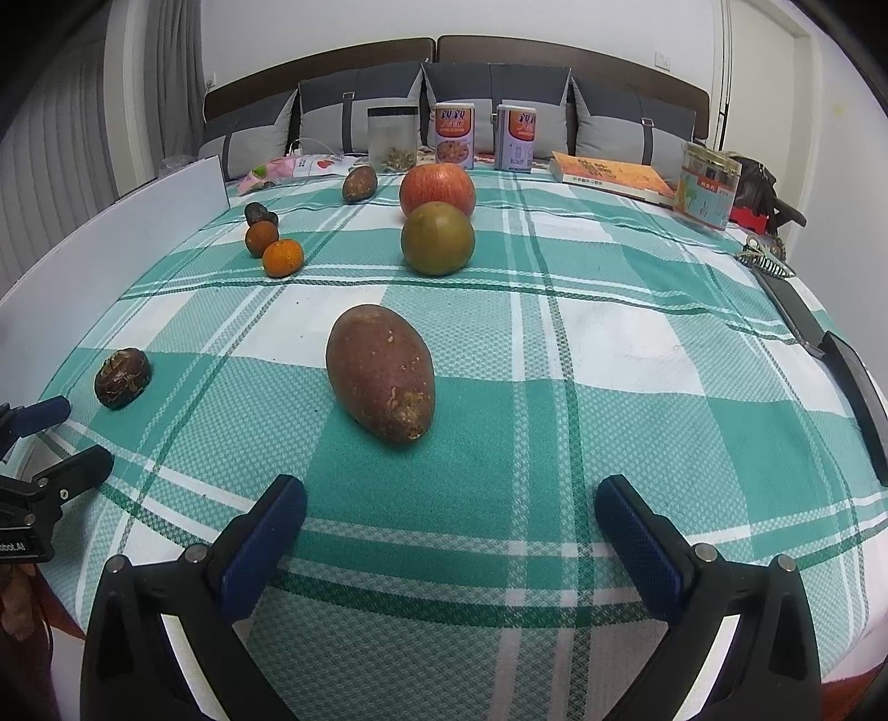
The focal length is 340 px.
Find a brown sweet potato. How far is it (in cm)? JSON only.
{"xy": [381, 373], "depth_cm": 10.9}
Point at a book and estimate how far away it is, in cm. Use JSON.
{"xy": [610, 174], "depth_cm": 44.0}
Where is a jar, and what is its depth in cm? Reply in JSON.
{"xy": [391, 138], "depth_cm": 45.4}
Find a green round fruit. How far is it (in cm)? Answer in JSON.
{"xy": [438, 238], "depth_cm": 19.3}
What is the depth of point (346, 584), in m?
0.09
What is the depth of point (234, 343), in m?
0.17
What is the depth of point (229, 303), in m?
0.20
